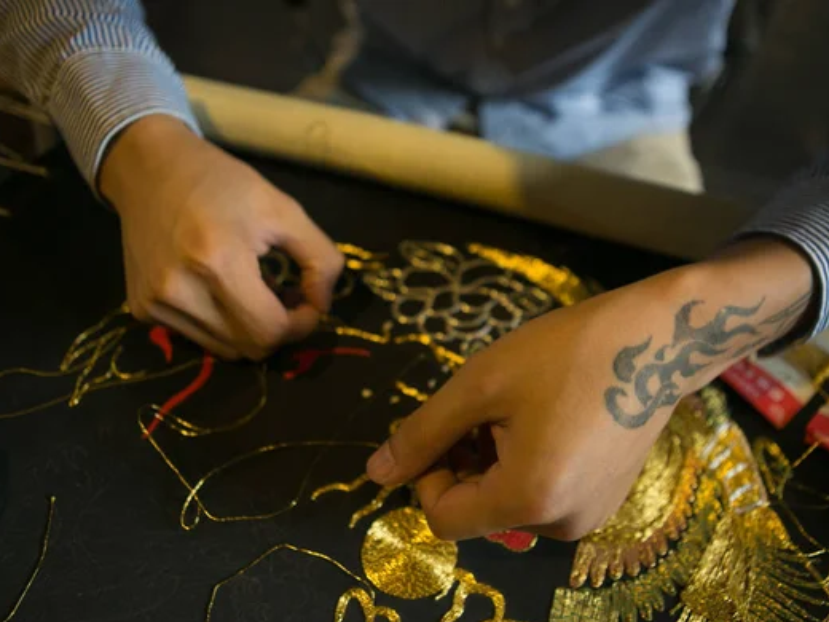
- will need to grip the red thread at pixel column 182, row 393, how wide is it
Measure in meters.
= 0.004
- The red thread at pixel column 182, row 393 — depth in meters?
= 0.435
